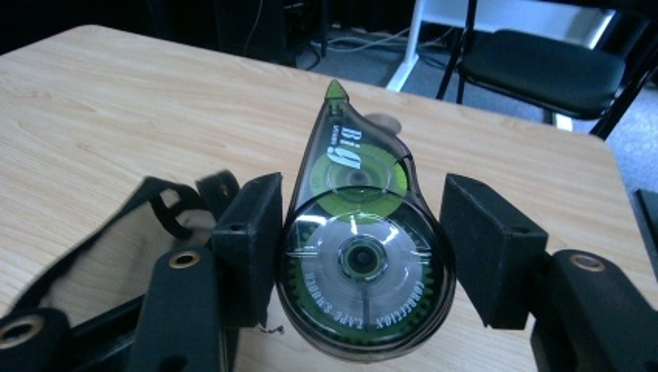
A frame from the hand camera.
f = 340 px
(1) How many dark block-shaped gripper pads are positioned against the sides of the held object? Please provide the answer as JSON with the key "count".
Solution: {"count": 2}
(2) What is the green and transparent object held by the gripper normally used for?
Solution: Covering writing mistakes
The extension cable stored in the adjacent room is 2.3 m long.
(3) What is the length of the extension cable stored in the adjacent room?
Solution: 2.3 m
(4) Which of these two is further from the camera: the correction tape dispenser at 357,233, point 542,55?
Solution: point 542,55
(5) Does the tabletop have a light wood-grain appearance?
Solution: Yes, it does.
